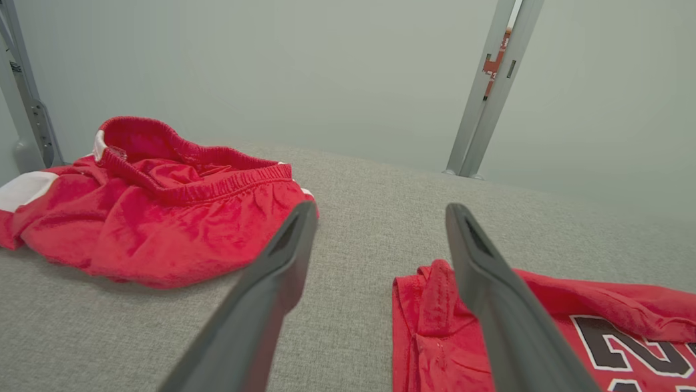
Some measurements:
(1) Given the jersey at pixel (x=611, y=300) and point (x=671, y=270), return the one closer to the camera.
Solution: the jersey at pixel (x=611, y=300)
